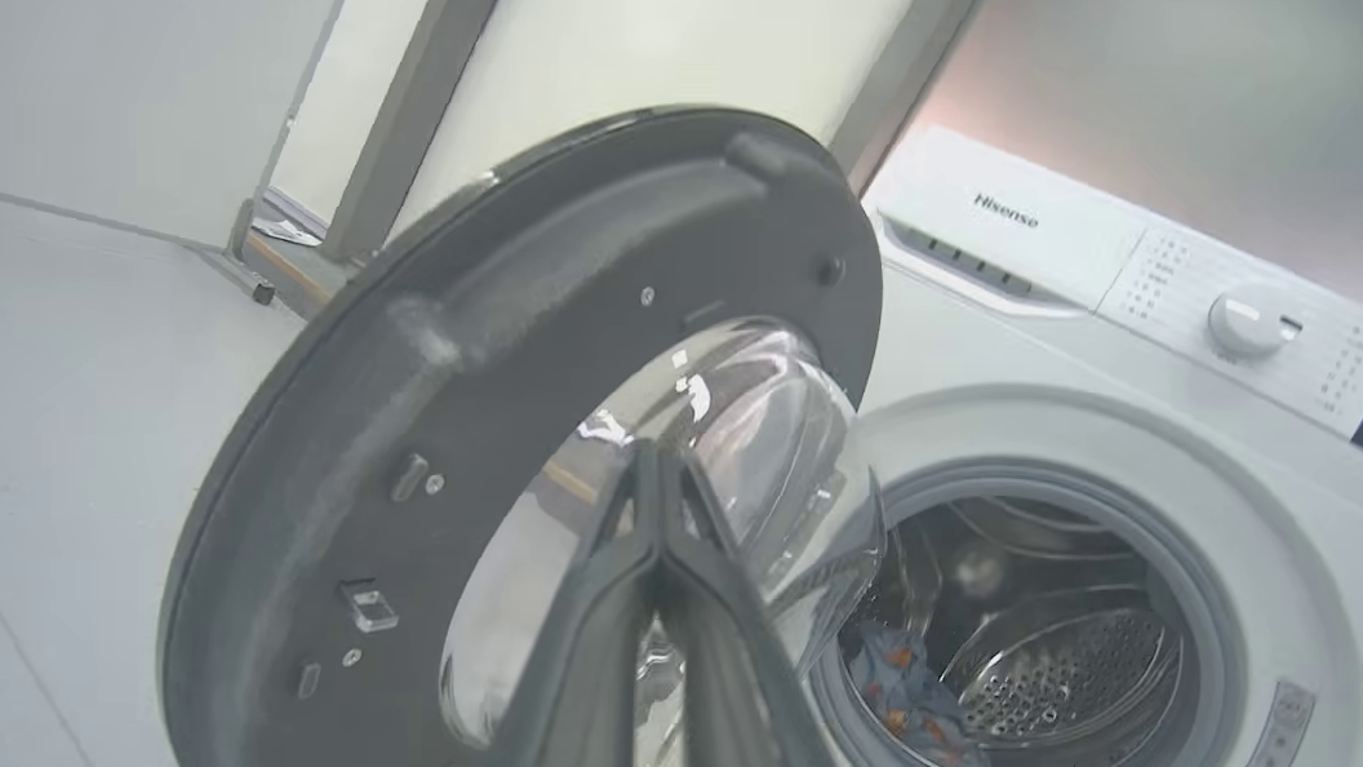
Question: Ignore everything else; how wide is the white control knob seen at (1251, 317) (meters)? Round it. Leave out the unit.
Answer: 0.05

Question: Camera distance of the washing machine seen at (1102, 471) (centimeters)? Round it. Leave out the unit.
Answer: 49

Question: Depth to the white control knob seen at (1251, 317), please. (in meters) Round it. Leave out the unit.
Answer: 0.43

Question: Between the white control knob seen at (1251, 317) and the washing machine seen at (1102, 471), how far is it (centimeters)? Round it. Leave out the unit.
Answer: 15

